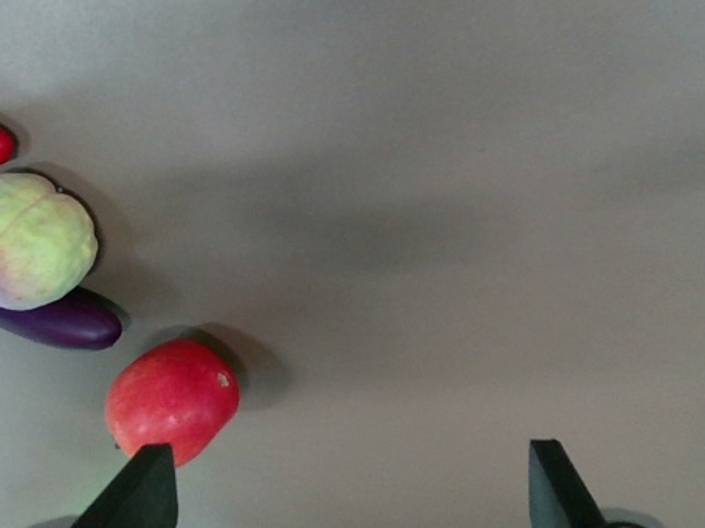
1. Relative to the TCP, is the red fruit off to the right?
no
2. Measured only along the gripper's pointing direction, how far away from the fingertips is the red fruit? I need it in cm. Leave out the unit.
18.1
